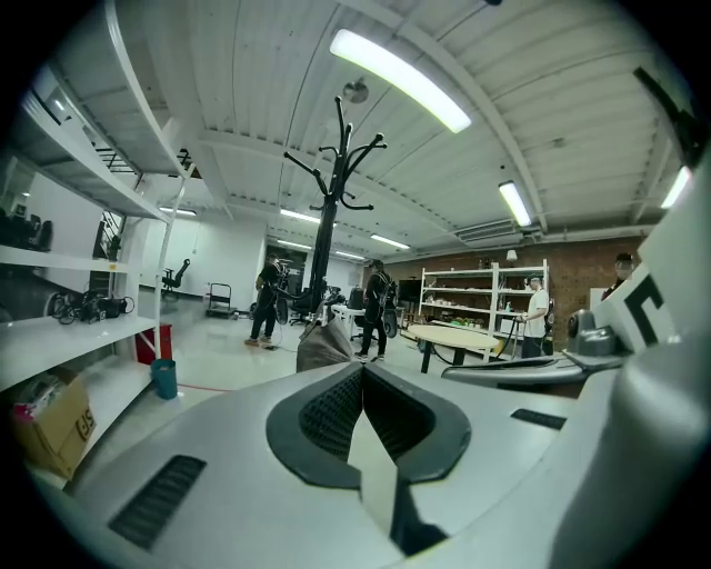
The vector from the rack @ (x=328, y=200) to the point at (x=268, y=152) has a length of 2.17m.
The estimated depth of the rack @ (x=328, y=200) from the camera is 0.49m.
The actual distance between the cap @ (x=376, y=265) and the point at (x=487, y=157) is close to 2.14m.
From the viewpoint of this photo, the cap @ (x=376, y=265) is 2.59m away.
